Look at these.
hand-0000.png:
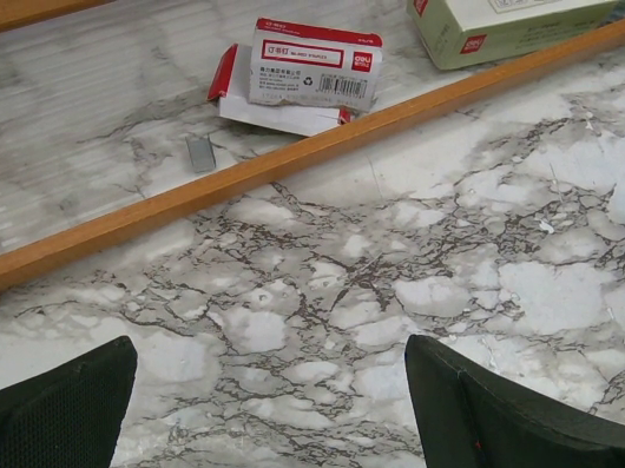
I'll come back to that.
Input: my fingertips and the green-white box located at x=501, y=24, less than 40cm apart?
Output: yes
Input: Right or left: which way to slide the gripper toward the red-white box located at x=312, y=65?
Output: right
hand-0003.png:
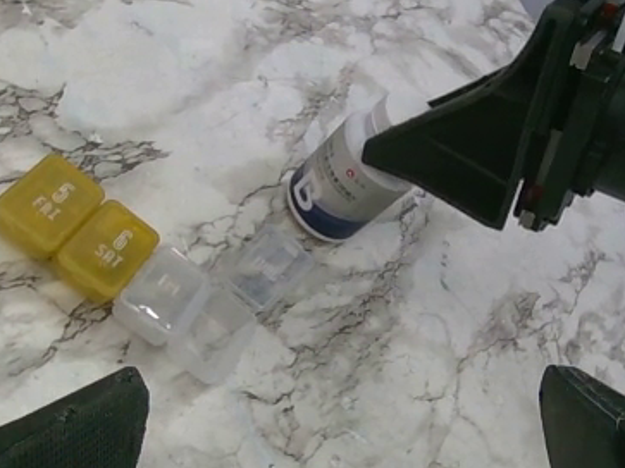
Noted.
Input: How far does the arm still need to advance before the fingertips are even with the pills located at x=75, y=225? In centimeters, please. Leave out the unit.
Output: 11.9
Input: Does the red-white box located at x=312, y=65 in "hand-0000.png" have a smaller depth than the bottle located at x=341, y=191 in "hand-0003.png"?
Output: yes
